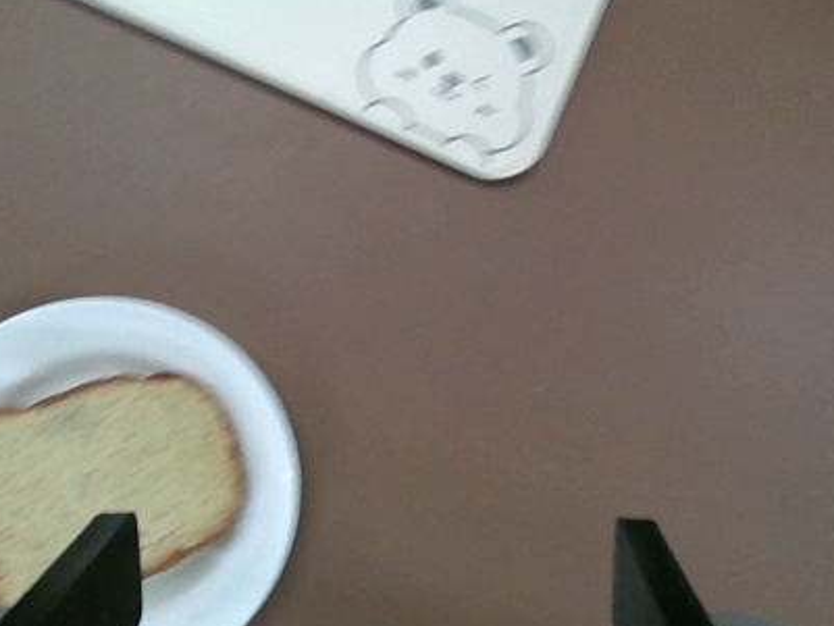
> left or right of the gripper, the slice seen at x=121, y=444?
left
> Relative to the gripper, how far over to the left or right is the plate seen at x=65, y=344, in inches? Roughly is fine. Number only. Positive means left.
8
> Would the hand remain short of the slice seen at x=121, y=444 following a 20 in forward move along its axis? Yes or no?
No
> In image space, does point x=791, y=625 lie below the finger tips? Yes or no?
Yes
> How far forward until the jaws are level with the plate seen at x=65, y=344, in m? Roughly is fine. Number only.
0.31
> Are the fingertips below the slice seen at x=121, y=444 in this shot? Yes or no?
Yes
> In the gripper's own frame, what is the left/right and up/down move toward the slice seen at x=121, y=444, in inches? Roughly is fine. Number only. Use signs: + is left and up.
(6, -3)
